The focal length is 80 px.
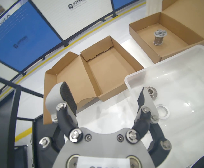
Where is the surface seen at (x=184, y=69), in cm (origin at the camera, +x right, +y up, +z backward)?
(34.3, 5.9, -30.0)

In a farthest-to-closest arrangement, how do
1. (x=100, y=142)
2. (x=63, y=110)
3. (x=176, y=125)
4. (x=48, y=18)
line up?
(x=48, y=18)
(x=176, y=125)
(x=63, y=110)
(x=100, y=142)

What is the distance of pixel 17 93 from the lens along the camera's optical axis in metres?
0.375

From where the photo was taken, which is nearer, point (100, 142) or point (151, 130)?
point (100, 142)

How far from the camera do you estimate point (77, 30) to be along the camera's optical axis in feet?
5.468

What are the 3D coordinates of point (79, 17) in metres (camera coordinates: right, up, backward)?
(-0.459, 1.371, -1.514)

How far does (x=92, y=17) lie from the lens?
1.572 m

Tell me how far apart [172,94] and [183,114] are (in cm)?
7.7

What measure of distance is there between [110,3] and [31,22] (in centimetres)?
158.3

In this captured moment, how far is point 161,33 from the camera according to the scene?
33.7cm

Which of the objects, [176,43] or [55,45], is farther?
[55,45]

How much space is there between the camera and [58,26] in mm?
1534

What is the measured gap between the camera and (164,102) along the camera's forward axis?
0.913 ft

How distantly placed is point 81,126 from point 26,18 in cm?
204.9

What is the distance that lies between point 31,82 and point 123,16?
2443 millimetres

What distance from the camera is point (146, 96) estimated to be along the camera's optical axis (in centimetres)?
10.2

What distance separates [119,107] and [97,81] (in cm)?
17.3

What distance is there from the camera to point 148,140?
24.9 centimetres

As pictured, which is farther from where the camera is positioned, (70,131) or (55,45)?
(55,45)

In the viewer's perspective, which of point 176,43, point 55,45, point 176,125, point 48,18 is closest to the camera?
point 176,125

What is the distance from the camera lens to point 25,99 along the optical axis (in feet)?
4.489

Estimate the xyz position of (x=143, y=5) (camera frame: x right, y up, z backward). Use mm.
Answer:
(852, 1600, -1438)

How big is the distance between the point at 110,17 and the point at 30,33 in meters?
1.698
